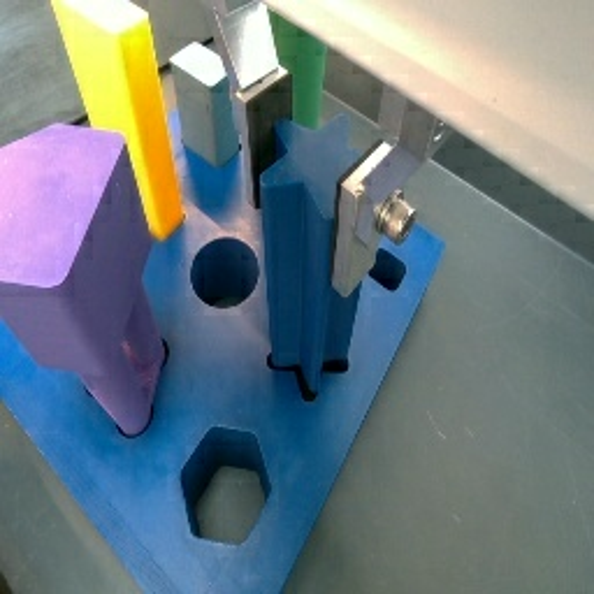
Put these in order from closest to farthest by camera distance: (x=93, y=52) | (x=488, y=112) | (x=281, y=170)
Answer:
(x=488, y=112) → (x=281, y=170) → (x=93, y=52)

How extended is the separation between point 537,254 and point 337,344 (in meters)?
0.24

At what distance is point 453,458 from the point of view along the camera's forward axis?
0.24 metres

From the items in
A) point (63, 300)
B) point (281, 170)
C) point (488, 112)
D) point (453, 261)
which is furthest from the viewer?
point (453, 261)

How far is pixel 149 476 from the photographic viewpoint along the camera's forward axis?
0.566ft

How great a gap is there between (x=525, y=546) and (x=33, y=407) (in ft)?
0.93

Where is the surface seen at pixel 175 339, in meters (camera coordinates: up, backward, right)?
(-0.018, -0.206, -0.066)

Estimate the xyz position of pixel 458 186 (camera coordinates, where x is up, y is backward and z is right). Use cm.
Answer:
(8.2, -35.7, 16.7)

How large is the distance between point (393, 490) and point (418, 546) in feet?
0.09

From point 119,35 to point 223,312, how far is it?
0.380 ft

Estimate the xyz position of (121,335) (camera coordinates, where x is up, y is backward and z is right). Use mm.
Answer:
(-11, -136, -64)

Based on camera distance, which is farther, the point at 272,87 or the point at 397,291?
the point at 397,291

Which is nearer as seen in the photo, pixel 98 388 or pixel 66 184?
pixel 66 184

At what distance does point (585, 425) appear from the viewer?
0.825 ft

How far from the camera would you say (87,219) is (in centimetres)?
10.9

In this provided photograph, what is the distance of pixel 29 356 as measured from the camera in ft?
0.64

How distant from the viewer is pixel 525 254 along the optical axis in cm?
32.2

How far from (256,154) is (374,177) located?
0.06 m

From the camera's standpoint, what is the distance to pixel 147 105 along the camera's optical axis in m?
0.19

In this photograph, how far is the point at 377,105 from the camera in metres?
0.38

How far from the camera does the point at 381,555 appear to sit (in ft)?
0.68

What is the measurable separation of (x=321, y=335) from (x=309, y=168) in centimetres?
5.6

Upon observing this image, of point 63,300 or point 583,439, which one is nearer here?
point 63,300
